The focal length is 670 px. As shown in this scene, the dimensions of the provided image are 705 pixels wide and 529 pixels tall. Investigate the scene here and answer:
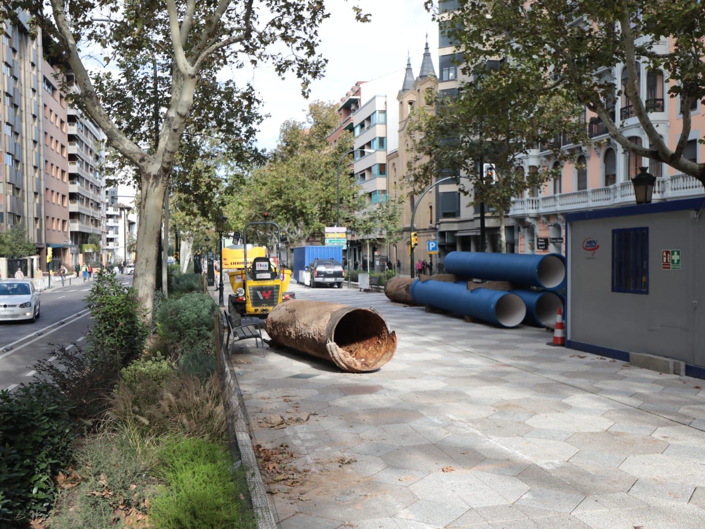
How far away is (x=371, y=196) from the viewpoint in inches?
2820

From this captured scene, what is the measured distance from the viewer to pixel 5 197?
54.7m

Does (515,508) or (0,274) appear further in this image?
(0,274)

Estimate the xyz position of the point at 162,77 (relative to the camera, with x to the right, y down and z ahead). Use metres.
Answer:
(-5.79, -5.68, 20.16)

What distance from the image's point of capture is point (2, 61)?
5337 cm

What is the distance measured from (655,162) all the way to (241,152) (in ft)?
74.1

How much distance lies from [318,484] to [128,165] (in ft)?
62.2

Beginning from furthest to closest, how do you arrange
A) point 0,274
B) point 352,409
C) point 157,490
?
point 0,274
point 352,409
point 157,490

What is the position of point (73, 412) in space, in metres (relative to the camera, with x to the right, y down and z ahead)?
(-2.70, 1.43, 6.38)

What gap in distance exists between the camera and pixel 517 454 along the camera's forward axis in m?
6.52

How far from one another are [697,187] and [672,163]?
1687 centimetres

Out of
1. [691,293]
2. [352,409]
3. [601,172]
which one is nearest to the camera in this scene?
[352,409]

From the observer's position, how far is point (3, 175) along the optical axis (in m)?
54.1

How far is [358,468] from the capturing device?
6152mm

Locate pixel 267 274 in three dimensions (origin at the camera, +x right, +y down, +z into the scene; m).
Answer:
(-2.62, 0.30, 20.61)

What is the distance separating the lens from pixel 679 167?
46.0 feet

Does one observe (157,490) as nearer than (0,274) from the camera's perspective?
Yes

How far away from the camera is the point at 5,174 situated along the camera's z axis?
54327mm

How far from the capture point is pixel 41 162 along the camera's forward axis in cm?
6729

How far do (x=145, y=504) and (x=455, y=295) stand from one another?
1597cm

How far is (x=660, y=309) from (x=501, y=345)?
152 inches

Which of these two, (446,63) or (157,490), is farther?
(446,63)

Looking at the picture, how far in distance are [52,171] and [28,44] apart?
16.3 metres
